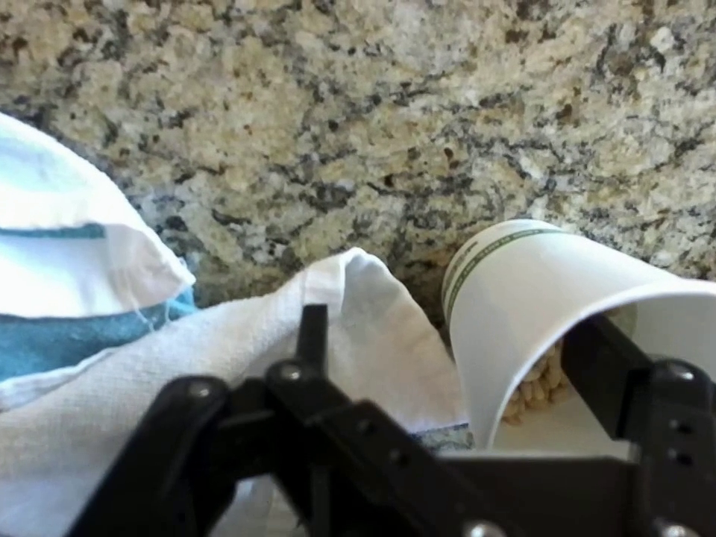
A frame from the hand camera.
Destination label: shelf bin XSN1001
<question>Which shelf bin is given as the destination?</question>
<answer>The destination is shelf bin XSN1001.</answer>
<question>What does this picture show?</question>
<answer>A black gripper is over a speckled stone countertop, with one finger inside a tipped white cup holding small tan pieces, next to a crumpled white and blue cloth.</answer>
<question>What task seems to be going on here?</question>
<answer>The gripper seems to be picking up or tipping a cup with small tan pieces in it.</answer>
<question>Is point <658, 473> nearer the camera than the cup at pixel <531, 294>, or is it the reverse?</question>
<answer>Point <658, 473>.</answer>
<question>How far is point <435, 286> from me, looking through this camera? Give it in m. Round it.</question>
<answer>0.23 m.</answer>
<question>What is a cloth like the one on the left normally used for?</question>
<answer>Wiping or drying things</answer>
